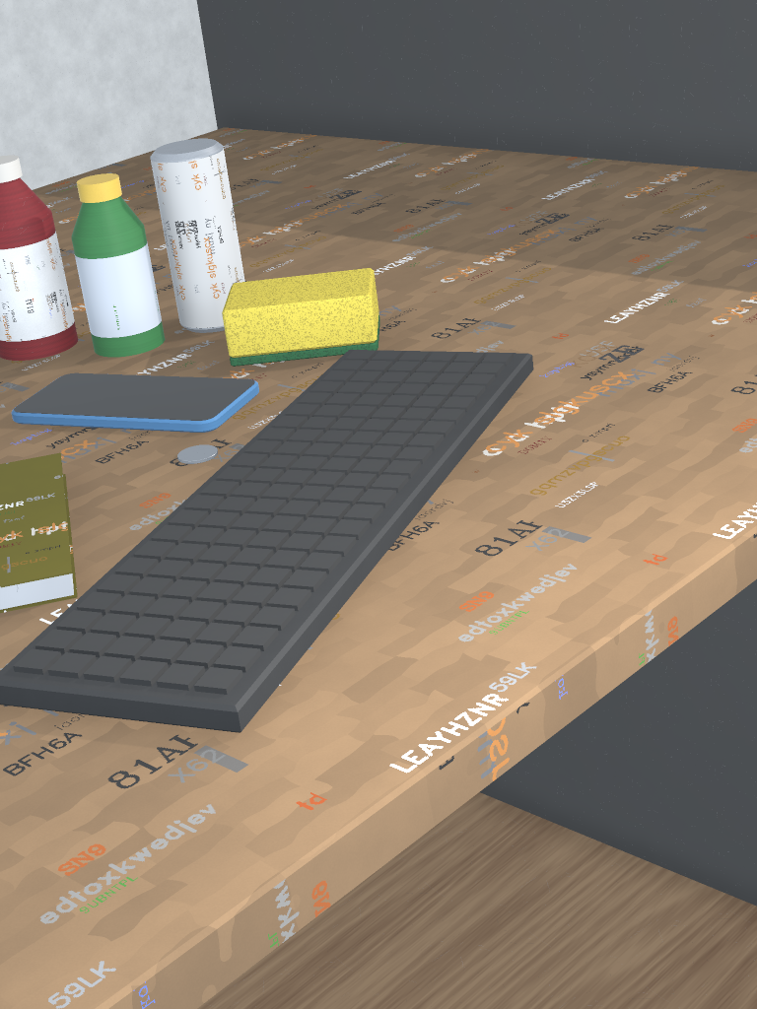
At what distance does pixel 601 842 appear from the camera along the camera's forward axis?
6.405ft

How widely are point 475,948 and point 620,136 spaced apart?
2.848 ft

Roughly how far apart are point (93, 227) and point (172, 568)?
1.364 ft

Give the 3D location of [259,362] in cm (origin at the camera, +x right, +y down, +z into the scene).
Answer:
(-8.2, -9.9, 116.5)

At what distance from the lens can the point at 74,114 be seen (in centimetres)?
397.7

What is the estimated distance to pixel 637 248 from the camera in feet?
4.277

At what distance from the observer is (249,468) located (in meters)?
0.954

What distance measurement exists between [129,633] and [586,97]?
0.938 metres

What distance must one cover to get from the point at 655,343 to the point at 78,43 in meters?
3.128

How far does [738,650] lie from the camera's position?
1694mm

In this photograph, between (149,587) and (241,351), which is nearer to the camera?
(149,587)

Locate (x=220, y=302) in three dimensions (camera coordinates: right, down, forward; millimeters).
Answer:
(-116, -149, 1231)

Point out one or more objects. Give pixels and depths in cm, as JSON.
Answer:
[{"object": "phone", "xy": [137, 402], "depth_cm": 110.2}, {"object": "coin", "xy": [197, 454], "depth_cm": 102.3}]

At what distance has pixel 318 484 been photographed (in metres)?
0.923

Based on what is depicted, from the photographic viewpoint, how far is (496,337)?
1.157 m

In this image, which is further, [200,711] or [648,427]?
[648,427]

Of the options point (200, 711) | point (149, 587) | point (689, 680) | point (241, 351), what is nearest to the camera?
point (200, 711)

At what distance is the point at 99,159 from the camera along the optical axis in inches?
159.61
